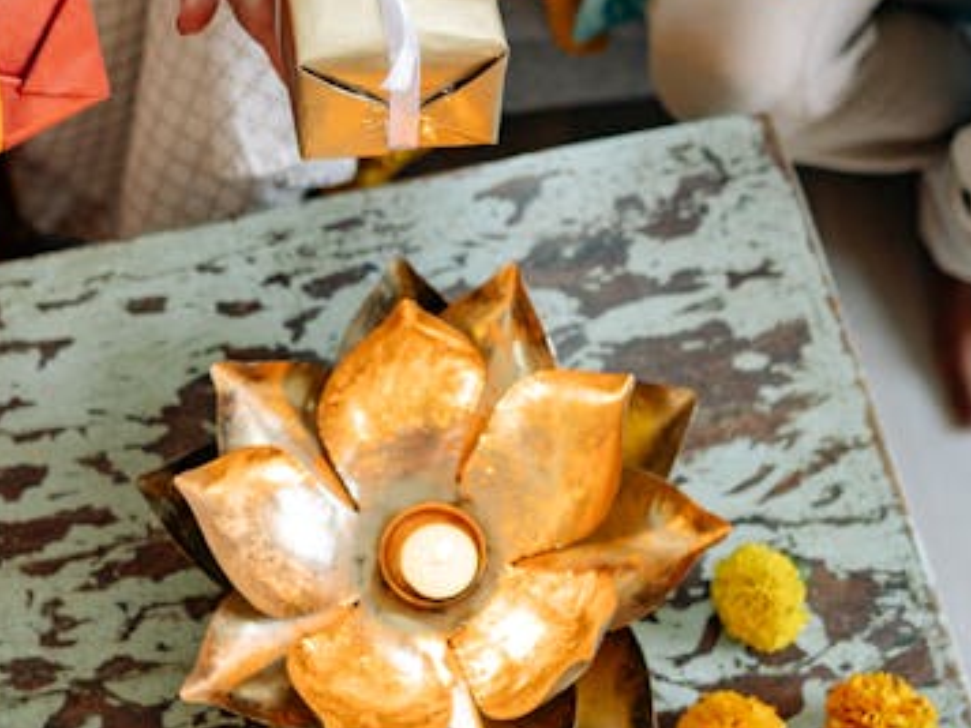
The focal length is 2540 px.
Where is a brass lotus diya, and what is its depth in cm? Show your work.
Location: (435, 546)
Edge pixels: (184, 688), (685, 426)
Apparent size = √((685 - 184)² + (688 - 426)²) = 565 px
Real size ≈ 26.7 cm
Depth = focal length · real size / apparent size = 2540 · 26.7 / 565 = 120.0 cm
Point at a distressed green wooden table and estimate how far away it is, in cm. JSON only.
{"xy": [129, 603], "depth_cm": 125.8}
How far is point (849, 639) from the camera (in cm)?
126.2
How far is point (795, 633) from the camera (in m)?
1.253
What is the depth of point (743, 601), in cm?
124.4
